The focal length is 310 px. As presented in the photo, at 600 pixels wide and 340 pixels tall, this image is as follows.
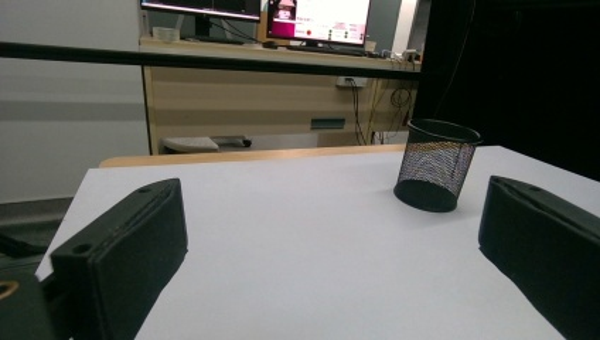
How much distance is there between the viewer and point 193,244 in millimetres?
282

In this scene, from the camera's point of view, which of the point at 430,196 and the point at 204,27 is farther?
the point at 204,27

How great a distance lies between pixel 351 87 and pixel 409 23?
2263mm

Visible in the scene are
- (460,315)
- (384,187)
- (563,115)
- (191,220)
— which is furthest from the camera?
(563,115)

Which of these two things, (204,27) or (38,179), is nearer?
(38,179)

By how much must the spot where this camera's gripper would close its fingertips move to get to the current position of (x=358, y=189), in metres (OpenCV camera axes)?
(0.071, 0.019, 0.313)

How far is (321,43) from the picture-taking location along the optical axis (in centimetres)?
182.1

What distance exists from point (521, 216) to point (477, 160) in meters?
0.59

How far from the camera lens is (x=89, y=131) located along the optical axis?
124.8cm

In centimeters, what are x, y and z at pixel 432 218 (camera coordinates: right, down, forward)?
(15.9, 5.9, 36.9)

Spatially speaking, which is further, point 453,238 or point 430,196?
point 430,196

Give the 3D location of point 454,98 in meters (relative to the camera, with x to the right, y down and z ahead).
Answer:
(0.728, -0.338, 1.442)

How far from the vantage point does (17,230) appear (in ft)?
4.08

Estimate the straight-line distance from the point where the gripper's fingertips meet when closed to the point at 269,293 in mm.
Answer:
155

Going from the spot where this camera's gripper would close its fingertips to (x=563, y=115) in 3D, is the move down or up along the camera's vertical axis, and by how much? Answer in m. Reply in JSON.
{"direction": "up", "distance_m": 0.182}

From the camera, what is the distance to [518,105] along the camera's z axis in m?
1.14

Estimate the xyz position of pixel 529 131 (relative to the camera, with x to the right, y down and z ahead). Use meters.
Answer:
(0.819, -0.139, 1.088)

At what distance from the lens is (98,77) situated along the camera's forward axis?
118.8 cm

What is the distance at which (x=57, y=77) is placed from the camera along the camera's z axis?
3.732 ft

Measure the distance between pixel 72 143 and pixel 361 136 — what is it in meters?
1.41

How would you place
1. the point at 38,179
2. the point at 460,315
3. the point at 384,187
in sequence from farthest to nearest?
1. the point at 38,179
2. the point at 384,187
3. the point at 460,315

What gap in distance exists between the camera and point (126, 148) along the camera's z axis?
133.1cm

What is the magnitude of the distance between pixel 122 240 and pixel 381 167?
0.48 meters

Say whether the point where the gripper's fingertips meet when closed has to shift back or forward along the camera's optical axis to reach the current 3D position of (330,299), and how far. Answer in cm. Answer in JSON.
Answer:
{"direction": "forward", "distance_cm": 12.4}

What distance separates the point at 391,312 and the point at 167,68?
133.6cm

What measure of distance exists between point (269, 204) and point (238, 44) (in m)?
1.40

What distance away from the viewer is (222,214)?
1.092 ft
